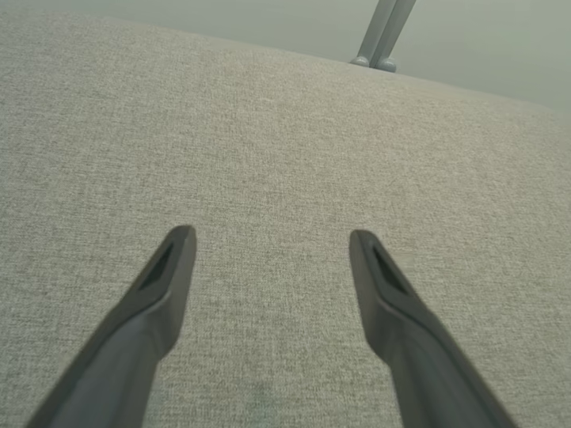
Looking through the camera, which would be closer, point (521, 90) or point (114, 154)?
point (114, 154)

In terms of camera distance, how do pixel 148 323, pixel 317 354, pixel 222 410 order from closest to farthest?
pixel 148 323 < pixel 222 410 < pixel 317 354

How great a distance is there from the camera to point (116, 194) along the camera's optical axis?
200 mm

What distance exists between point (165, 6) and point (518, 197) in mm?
525

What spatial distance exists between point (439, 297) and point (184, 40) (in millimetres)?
287

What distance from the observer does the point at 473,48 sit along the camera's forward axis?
2.318ft

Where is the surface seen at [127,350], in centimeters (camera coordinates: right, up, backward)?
(-3.0, -2.6, -7.1)

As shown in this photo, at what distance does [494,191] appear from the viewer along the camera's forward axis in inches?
11.45

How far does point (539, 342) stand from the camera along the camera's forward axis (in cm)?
21.1

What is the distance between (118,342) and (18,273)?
12.1 centimetres

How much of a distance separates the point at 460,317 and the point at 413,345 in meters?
0.15

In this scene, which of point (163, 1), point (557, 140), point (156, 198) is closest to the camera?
point (156, 198)

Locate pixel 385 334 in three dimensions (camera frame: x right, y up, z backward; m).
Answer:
(0.022, -0.027, -0.087)

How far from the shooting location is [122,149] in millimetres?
221

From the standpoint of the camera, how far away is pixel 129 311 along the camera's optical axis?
0.255 ft

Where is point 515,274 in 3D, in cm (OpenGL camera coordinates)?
(13.8, -3.7, -23.9)

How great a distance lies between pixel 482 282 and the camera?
0.23 m

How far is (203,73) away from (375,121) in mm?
139

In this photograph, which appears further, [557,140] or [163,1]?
[163,1]

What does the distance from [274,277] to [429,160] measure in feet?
0.54

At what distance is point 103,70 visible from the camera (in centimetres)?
26.9

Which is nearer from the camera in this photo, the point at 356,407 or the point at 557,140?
the point at 356,407

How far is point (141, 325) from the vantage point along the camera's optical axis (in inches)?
3.00
